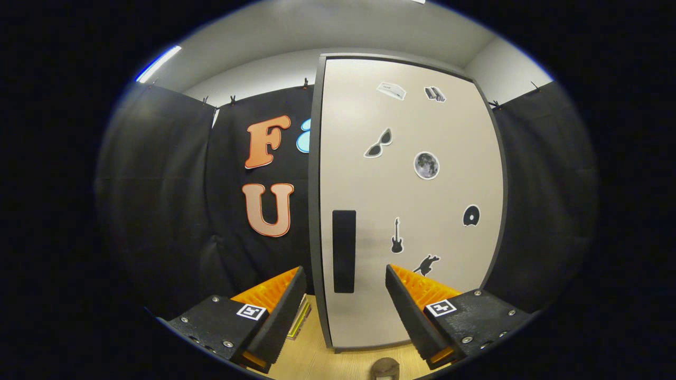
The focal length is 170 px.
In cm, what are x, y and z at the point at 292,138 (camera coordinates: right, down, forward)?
(-26.1, -35.0, 82.0)

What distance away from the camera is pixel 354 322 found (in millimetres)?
249

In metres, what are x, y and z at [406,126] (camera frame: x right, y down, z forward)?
(0.099, -0.126, 0.235)

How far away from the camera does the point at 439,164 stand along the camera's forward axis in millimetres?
237

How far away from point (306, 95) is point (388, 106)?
824mm

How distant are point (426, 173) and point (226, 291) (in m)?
1.290

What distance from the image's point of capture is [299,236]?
83.2 cm

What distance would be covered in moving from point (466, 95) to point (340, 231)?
1.324 ft

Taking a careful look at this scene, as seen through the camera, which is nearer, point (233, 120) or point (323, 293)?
point (323, 293)

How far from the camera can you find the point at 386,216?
9.48 inches

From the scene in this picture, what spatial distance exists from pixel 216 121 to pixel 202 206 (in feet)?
2.192

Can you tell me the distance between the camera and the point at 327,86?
0.234 metres

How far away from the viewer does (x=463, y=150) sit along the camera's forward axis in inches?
9.27

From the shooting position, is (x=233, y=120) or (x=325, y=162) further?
(x=233, y=120)

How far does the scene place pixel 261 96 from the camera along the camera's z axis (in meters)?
0.845

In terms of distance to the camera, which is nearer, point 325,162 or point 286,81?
point 325,162

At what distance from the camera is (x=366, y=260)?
243 mm

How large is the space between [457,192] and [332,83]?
29.7 cm

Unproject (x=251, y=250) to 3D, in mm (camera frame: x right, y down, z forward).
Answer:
(-540, 358, 865)

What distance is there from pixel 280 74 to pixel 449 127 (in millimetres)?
1267

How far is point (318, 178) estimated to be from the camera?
240 millimetres
